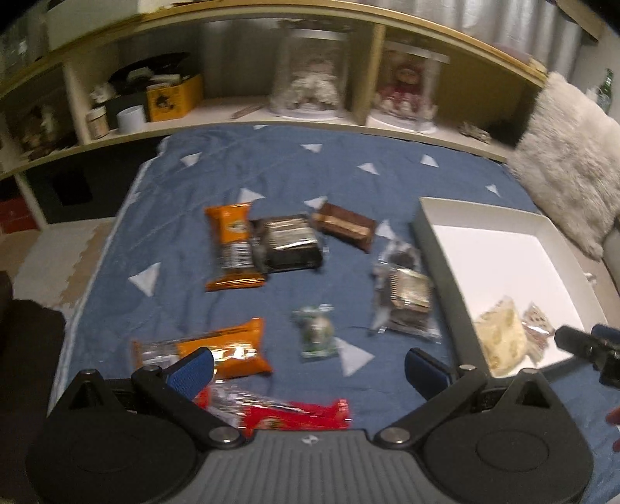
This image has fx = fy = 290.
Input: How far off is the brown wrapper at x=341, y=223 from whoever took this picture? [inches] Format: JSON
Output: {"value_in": 15}
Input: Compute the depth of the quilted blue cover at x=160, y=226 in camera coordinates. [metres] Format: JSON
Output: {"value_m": 0.34}
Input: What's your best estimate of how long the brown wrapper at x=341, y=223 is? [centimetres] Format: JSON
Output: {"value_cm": 8}
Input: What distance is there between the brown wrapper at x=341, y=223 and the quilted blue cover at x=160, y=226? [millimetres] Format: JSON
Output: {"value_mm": 241}
